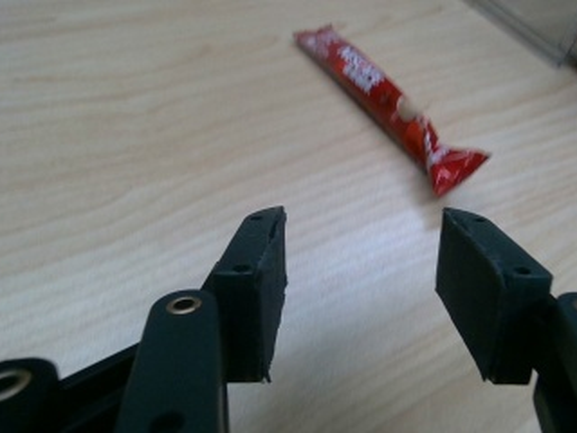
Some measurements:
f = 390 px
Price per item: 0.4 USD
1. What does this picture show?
It shows a black two-jaw gripper in front of a red snack-style packet on a pale wood-grain surface.
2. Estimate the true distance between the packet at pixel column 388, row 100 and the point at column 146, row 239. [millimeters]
About 126 mm, straight-line.
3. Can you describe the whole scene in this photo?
A pair of black gripper jaws reaches in from the bottom of the view over a pale wood-grain surface. Beyond them lies a slim, shiny red packet with white lettering, set at a diagonal. Part of a greyish edge shows in the top right corner.
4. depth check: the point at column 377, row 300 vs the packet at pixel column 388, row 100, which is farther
The farther one is the packet at pixel column 388, row 100.
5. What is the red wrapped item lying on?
It is lying on a light surface with a wood-grain pattern.
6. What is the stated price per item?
The stated price is 0.4 USD per item.
